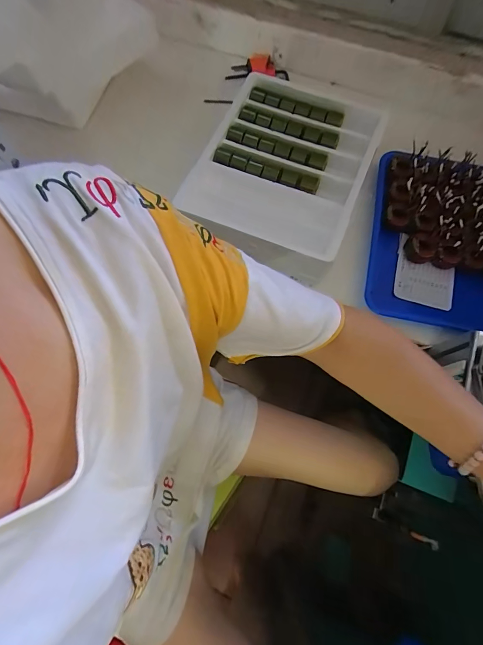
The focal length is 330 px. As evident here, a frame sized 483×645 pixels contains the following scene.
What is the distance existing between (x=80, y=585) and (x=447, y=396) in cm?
29.8

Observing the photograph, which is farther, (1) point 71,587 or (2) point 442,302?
(2) point 442,302

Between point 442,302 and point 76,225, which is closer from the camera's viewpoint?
point 76,225

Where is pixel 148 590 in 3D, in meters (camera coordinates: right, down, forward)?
(-0.145, 0.417, 0.508)

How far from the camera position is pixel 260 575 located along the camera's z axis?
0.933 meters

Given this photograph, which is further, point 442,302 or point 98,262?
point 442,302

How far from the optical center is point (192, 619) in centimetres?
57.1

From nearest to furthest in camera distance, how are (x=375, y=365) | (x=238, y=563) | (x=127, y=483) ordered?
(x=127, y=483) < (x=375, y=365) < (x=238, y=563)

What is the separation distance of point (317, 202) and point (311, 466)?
0.434m

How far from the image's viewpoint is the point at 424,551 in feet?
2.700

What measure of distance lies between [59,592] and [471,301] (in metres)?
0.625

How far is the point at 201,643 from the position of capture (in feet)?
1.805

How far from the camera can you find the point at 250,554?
990mm

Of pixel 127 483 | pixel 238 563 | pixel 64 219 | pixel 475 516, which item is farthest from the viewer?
pixel 238 563

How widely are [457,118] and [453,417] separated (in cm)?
75.3

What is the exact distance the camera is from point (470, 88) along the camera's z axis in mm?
634

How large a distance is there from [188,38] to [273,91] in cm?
34.9

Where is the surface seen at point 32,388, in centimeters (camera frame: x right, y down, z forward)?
(-11.0, 3.5, 17.2)

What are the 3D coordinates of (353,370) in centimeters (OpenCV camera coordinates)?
(10.5, 4.5, 30.7)

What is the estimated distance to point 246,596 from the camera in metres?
0.889

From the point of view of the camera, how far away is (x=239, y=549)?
39.74 inches

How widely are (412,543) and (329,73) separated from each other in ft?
3.772

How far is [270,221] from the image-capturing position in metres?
0.499
